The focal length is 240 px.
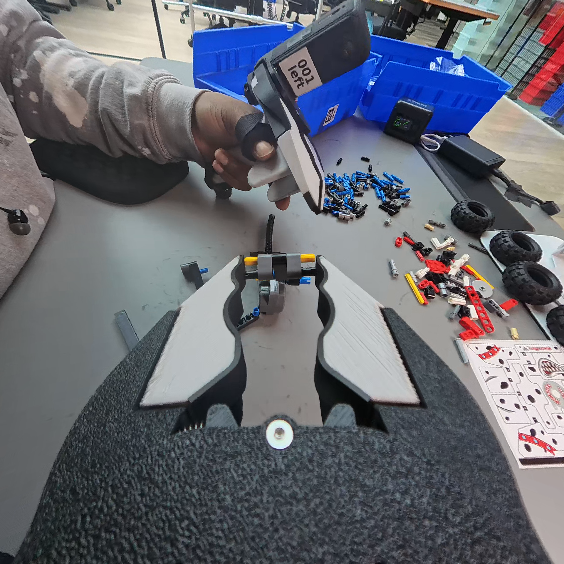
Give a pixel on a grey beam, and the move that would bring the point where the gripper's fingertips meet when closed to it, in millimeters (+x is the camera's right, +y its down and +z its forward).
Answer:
[126, 325], offset (-130, 51, 45)

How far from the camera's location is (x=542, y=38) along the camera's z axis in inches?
129.72

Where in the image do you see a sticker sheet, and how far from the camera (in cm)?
[525,397], 22.1 cm

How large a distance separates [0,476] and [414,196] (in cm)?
52.4

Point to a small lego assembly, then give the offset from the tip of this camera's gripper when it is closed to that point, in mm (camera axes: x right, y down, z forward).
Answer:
(279, 268), offset (-1, 7, -20)

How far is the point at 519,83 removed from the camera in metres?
3.547

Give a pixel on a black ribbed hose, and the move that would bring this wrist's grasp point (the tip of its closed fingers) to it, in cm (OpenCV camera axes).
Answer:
(270,232), offset (-1.4, -4.4, 12.5)

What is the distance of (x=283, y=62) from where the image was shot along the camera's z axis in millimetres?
230

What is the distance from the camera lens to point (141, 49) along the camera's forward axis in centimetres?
243.4

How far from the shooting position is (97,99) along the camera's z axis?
0.251 meters

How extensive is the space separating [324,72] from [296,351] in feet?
0.897

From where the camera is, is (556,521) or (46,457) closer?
(46,457)

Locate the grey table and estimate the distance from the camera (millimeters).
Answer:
(152, 244), 257 millimeters

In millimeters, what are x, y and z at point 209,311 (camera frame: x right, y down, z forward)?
(-28, 12, 92)

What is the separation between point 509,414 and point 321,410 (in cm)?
17.2

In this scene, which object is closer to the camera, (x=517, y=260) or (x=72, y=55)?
(x=72, y=55)

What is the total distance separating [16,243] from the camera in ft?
0.685

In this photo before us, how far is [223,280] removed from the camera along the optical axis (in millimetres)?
110

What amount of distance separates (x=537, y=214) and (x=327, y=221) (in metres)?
0.399

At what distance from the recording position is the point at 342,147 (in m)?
0.448

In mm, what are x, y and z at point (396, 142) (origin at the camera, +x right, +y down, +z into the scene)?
(238, -292, 493)

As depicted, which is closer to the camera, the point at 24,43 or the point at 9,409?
the point at 9,409
